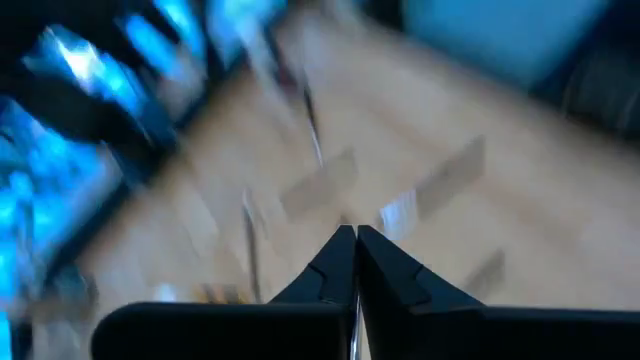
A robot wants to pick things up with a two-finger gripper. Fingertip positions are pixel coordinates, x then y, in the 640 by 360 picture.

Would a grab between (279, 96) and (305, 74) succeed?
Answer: Yes

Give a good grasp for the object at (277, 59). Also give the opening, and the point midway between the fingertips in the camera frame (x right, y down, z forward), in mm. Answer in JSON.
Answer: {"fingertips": [[265, 86], [294, 61]], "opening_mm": 58, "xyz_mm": [-64, -162, 479]}

